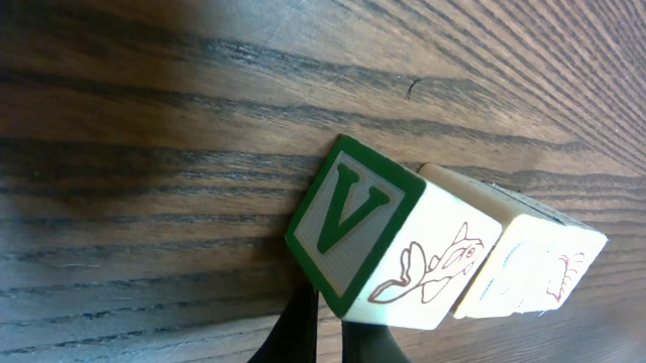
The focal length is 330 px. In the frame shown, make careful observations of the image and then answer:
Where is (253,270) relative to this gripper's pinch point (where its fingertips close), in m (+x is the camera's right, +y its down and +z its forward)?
(-0.017, -0.011, -0.011)

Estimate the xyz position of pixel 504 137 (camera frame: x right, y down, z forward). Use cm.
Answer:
(5.9, -1.5, 10.6)

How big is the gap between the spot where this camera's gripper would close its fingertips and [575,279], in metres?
0.081

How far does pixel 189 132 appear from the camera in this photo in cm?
6.3

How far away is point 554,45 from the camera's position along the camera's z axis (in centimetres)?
9.8

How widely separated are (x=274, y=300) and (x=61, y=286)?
0.160 ft

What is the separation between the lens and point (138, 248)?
0.068m

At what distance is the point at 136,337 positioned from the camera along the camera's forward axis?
7.7 cm

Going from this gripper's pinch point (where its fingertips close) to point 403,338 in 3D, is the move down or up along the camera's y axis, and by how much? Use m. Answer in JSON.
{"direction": "down", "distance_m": 0.030}

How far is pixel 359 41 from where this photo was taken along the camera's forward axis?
7.0 cm

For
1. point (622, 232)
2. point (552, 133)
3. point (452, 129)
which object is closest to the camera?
point (452, 129)

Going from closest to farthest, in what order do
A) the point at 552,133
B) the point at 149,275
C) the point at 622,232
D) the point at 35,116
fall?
1. the point at 35,116
2. the point at 149,275
3. the point at 552,133
4. the point at 622,232

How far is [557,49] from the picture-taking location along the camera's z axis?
0.100 meters

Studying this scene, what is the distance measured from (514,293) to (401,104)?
0.193 ft

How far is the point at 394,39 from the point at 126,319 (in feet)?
0.288

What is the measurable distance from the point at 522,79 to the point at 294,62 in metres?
0.074

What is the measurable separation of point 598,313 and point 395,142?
27.4cm

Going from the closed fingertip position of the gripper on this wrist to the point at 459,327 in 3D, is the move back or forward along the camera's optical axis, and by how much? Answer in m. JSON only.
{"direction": "forward", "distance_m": 0.058}

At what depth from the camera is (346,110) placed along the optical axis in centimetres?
7.6

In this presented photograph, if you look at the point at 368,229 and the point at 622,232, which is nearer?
the point at 368,229

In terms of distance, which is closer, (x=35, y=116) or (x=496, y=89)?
(x=35, y=116)

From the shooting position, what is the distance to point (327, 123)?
0.075 meters

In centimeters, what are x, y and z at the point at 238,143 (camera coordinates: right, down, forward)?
(-1.8, -0.8, 6.8)

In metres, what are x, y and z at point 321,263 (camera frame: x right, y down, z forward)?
(-0.001, 0.017, 0.067)

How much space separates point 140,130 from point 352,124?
0.045 meters

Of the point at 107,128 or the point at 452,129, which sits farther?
the point at 452,129

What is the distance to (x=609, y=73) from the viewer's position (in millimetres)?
118
